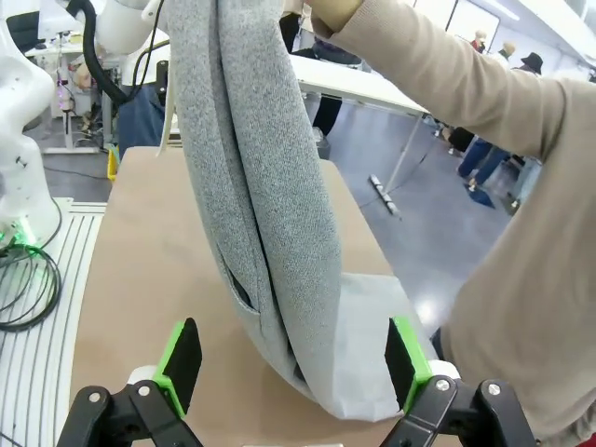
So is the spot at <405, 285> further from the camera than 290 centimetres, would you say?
no
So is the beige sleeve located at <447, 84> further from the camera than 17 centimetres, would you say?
yes
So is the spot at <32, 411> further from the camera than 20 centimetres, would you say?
yes
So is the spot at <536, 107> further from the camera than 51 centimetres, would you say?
no
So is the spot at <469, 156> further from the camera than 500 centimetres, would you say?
no
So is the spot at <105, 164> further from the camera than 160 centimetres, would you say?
yes
